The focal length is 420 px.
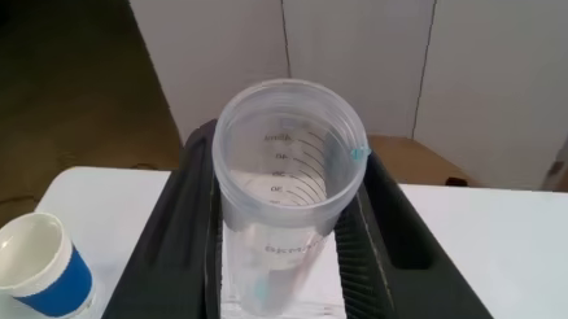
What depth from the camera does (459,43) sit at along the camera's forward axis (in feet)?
3.62

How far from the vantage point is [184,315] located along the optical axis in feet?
0.22

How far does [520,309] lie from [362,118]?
3.519 feet

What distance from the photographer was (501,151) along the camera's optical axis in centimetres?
118.8

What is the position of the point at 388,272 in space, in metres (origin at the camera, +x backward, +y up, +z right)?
(-0.080, -0.021, 0.019)

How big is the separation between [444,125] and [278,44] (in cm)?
54.7

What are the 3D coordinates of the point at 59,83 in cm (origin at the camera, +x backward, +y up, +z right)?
(-200.9, 38.7, -114.6)

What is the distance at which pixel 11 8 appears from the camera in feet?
8.75

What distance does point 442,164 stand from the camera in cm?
135.9

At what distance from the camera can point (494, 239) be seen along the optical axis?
1.371 ft

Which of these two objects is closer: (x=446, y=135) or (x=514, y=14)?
(x=514, y=14)

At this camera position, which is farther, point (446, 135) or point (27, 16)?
point (27, 16)

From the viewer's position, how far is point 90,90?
76.79 inches

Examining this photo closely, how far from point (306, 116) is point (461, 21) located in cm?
110.1

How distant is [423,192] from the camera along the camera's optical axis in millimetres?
459

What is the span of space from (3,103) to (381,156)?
6.016ft

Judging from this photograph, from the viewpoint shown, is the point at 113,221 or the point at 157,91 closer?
the point at 113,221
